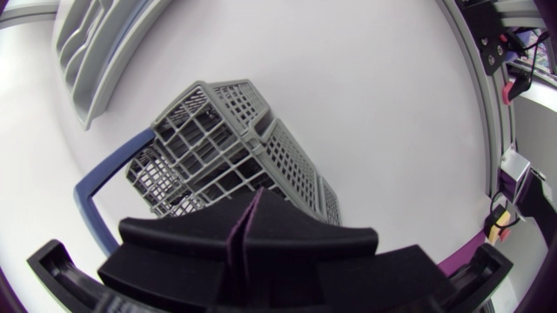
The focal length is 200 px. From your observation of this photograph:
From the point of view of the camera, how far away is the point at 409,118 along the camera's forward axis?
215 millimetres

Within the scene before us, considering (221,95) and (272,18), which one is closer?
(221,95)

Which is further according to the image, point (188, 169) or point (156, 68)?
point (156, 68)

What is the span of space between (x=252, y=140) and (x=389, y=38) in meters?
0.209

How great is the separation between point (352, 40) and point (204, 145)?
0.199m

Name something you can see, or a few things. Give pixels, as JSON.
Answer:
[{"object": "basket", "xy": [218, 122]}]

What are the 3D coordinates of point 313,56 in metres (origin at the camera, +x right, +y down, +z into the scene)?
(0.051, -0.101, 0.214)

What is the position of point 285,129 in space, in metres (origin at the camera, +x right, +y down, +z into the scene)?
(0.019, -0.016, 0.243)

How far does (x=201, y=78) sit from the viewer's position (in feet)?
0.806

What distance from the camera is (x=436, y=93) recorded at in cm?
19.4

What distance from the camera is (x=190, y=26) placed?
0.222 meters

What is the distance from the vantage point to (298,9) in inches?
7.73

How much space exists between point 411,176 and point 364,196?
0.082 metres

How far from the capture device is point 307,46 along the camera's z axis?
0.211m

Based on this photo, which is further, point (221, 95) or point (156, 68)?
point (156, 68)

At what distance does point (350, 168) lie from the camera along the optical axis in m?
0.254

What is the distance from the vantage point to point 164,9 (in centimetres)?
21.5

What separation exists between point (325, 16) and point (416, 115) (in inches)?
6.86
